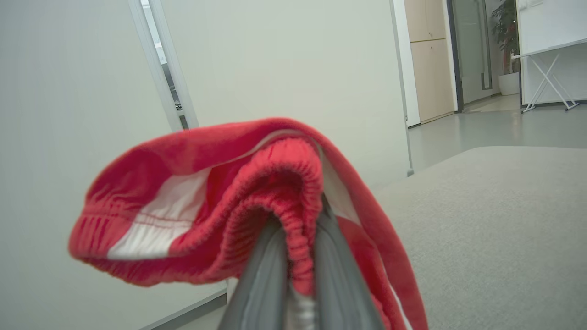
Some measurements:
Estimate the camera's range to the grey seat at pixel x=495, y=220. around 422 millimeters
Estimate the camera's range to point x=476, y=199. around 500 millimeters
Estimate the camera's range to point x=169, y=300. around 794 millimeters
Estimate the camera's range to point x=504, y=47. around 3466 millimeters
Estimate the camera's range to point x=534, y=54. around 2407 millimeters
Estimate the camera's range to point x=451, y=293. around 308 millimeters
